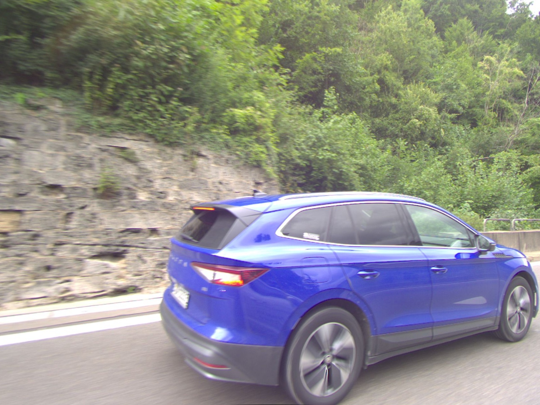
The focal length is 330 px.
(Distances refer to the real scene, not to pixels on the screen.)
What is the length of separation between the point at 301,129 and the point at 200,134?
4.57 m

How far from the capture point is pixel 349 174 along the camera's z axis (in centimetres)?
1024

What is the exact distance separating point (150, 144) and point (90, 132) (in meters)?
1.03

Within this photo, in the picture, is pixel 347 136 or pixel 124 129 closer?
pixel 124 129

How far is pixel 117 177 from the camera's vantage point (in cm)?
607

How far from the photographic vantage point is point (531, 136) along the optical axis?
32.8m

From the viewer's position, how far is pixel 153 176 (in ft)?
21.1

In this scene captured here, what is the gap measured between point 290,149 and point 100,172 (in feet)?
16.1

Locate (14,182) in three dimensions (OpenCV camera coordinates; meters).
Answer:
(-4.02, -0.30, 5.28)

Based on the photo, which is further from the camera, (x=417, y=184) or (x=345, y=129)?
(x=417, y=184)

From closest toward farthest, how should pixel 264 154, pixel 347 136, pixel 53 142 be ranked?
pixel 53 142 < pixel 264 154 < pixel 347 136

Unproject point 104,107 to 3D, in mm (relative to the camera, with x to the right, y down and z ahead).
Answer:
(-3220, -1769, 6527)

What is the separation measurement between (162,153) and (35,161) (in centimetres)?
206

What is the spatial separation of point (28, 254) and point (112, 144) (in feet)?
7.33

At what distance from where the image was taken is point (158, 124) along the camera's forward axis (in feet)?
22.1

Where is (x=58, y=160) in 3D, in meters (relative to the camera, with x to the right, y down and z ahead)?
(-3.58, -0.68, 5.68)

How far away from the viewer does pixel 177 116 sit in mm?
7119

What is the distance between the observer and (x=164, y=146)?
671 centimetres

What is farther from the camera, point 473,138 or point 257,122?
point 473,138

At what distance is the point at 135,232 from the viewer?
74.9 inches

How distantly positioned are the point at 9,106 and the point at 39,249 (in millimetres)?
2374

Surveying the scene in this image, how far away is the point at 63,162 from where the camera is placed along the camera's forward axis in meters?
5.69

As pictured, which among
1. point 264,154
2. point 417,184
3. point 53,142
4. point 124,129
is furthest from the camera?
point 417,184
